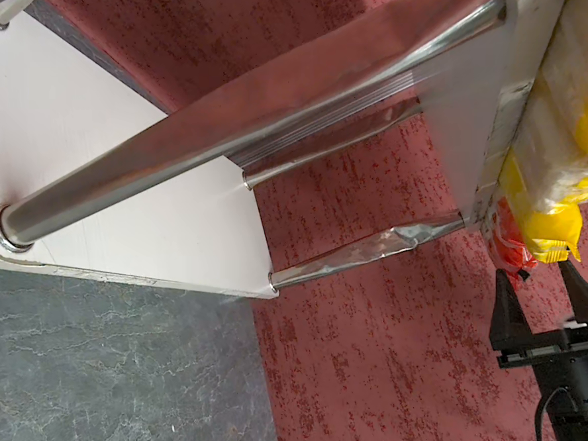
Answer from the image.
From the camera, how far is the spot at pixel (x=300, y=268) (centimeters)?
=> Approximately 66.8 cm.
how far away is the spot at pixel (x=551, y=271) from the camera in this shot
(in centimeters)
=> Approximately 68.5 cm.
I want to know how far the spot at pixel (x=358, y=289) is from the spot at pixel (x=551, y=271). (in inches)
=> Approximately 10.2 in.
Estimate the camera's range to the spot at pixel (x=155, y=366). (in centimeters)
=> Approximately 44.3 cm.
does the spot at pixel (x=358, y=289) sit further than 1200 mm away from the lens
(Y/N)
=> N.
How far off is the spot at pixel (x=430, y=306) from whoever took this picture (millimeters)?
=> Approximately 720 mm.
